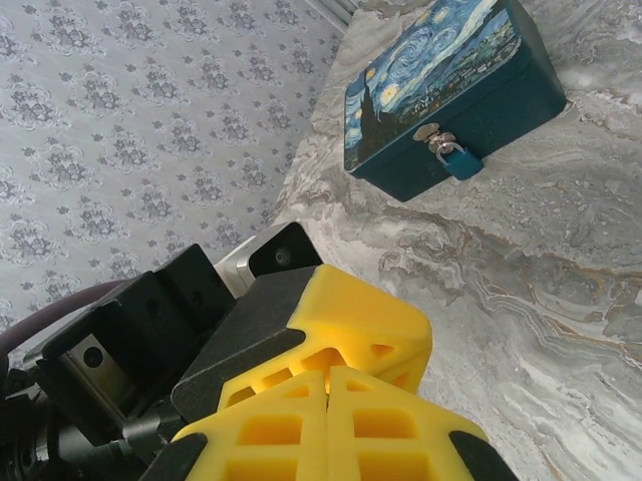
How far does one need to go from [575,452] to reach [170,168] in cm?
59.8

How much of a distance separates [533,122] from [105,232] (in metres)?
0.56

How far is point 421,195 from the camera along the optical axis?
0.38m

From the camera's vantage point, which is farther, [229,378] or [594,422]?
[594,422]

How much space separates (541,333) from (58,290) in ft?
1.95

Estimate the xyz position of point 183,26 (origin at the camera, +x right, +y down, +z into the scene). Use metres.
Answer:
(-0.215, -0.329, 0.598)

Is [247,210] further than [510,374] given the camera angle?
Yes

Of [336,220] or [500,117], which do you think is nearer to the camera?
[500,117]

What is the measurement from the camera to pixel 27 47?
1.652 ft

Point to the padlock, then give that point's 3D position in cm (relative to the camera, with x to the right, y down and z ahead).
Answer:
(462, 161), at (11.8, -6.6, 33.0)

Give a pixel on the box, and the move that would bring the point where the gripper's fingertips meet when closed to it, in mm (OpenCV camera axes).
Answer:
(441, 70), offset (92, -169, 212)

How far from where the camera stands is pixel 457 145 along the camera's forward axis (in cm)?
32.2

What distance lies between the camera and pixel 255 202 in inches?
27.51

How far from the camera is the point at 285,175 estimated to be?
2.374 feet

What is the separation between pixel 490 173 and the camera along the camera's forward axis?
1.075ft

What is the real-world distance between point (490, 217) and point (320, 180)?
28.8 centimetres

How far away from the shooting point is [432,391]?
29.5 cm

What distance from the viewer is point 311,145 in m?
0.62

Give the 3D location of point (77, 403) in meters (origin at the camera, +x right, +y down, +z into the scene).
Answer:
(-0.070, 0.047, 0.110)
